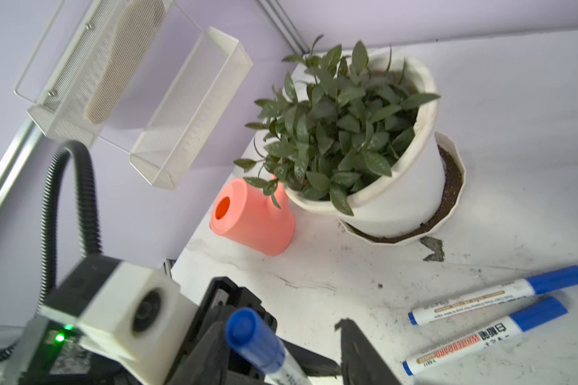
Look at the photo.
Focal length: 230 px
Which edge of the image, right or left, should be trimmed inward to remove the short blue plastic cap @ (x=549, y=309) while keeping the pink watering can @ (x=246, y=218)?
right
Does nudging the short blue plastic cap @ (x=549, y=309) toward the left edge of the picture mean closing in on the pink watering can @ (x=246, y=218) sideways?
yes
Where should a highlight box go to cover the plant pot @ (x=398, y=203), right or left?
right
